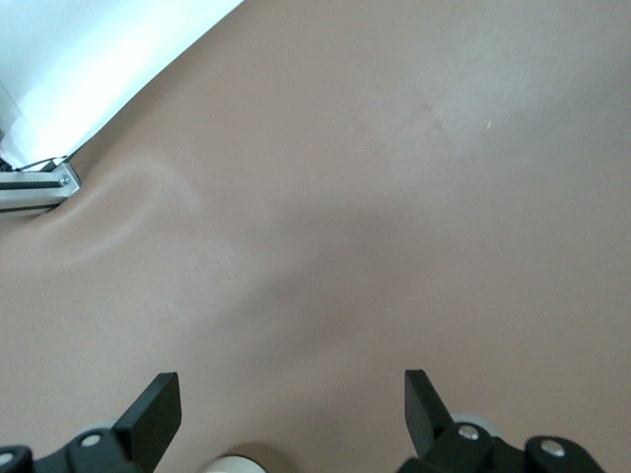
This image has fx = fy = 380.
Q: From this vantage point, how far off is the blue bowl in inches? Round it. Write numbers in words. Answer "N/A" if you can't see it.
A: N/A
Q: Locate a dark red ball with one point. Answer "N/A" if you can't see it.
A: N/A
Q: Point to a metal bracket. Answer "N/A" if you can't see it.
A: <35, 188>
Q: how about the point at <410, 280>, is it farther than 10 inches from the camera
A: yes
